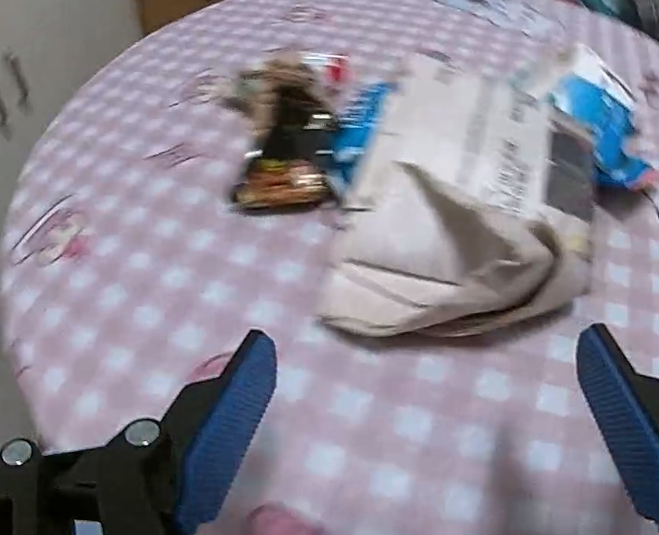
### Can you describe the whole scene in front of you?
I see a round table with a pink and white checkered cloth. On it are a folded, crumpled piece of printed paper and some shiny wrappers, including dark and blue ones. My two blue-padded gripper fingers show at the lower edges of the view.

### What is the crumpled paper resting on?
A checkered tablecloth

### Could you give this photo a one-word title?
Litter

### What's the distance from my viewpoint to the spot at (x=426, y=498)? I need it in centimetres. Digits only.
15.0

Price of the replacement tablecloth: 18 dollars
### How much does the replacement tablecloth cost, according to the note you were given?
18 dollars

